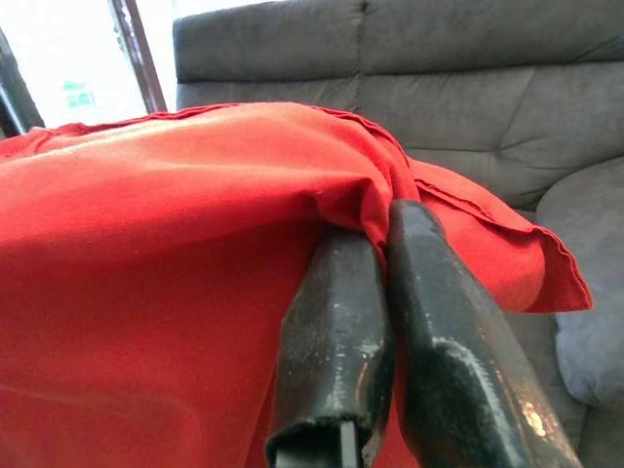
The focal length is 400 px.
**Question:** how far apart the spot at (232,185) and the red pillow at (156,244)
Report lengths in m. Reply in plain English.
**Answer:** That's roughly 0.019 meters.

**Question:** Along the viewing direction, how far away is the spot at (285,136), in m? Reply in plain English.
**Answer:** About 0.093 meters.

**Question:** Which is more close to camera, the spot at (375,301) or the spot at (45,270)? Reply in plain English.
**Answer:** The closer one is the spot at (375,301).

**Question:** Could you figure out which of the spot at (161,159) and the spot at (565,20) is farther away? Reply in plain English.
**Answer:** The spot at (565,20) is deeper.

